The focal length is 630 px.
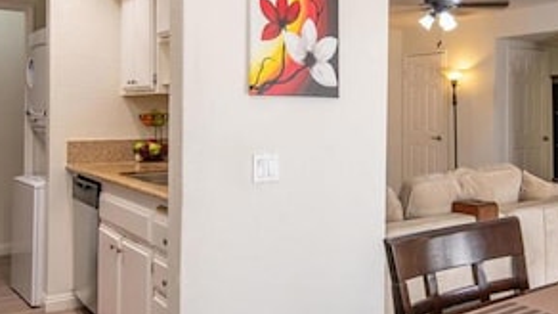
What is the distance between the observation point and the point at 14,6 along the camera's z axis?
4.85 meters

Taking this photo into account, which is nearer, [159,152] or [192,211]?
[192,211]

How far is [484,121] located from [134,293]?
524 cm

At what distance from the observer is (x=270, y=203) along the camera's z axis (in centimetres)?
235

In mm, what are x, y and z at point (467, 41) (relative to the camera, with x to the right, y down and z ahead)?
(2287, -1396, 7432)

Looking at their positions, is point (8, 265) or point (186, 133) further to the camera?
point (8, 265)

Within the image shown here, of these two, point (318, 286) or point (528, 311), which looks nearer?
point (528, 311)

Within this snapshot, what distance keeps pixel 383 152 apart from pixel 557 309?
4.00 ft

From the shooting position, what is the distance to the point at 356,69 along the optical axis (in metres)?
2.55

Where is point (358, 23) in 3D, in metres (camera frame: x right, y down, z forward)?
(0.33, -0.54, 2.54)

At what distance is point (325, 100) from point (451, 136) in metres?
5.51

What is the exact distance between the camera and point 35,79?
4.58 meters

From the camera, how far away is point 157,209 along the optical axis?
113 inches

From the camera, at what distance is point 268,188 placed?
2.34m

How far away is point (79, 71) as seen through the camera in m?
4.31

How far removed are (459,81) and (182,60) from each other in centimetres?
591

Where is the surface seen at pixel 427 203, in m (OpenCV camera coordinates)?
(0.81, 0.26, 3.34)

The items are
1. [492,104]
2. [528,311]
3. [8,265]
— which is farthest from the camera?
[492,104]

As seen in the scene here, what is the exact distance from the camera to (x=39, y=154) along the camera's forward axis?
4.74 metres

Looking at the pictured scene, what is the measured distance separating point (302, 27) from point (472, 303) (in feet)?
3.95

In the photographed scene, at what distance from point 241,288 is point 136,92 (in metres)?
2.24

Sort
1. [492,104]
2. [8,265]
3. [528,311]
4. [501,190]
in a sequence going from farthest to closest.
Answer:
1. [492,104]
2. [8,265]
3. [501,190]
4. [528,311]

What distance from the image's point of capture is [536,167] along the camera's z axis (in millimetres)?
7478
